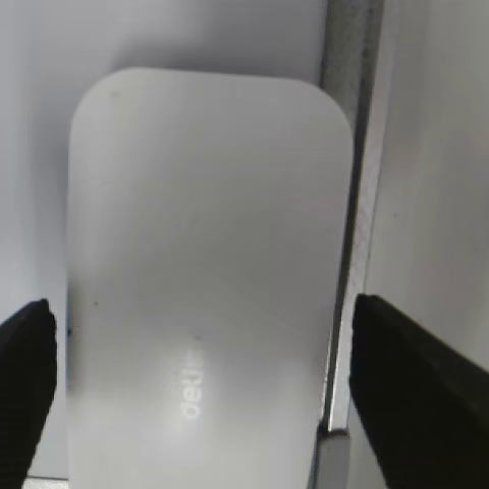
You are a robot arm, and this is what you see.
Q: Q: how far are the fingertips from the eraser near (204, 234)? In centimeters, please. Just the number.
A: 2.4
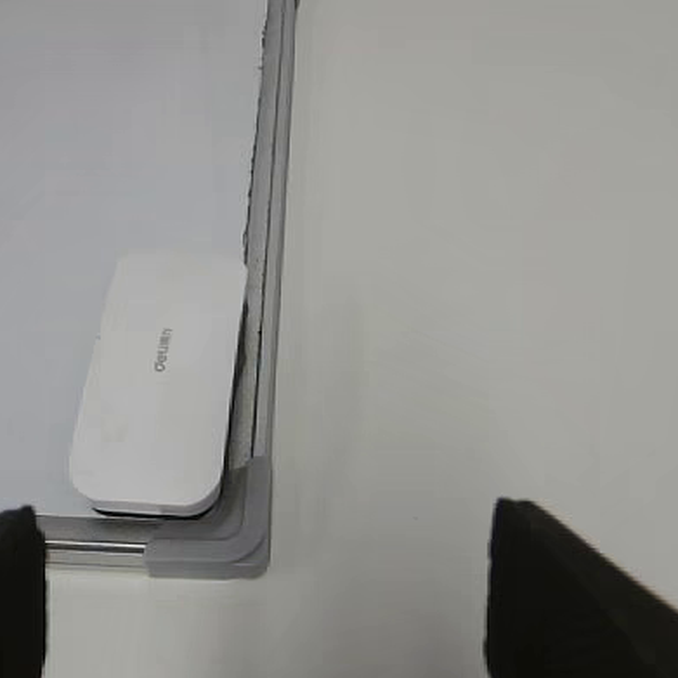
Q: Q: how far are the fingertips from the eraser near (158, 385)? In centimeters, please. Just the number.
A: 23.5
